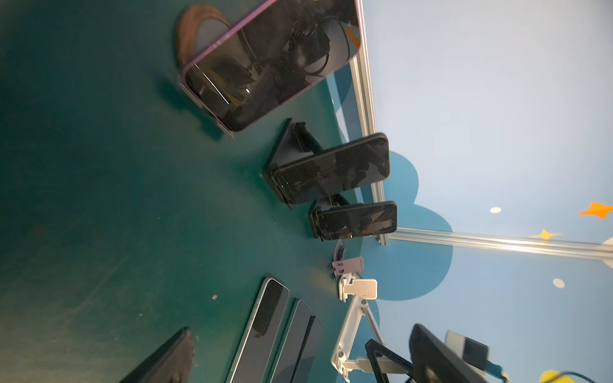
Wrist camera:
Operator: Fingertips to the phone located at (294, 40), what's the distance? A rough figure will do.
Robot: Roughly 18cm
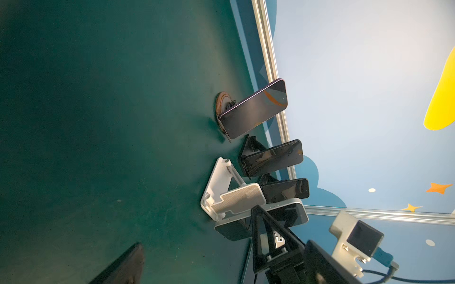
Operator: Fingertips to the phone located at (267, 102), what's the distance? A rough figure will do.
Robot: Roughly 28cm
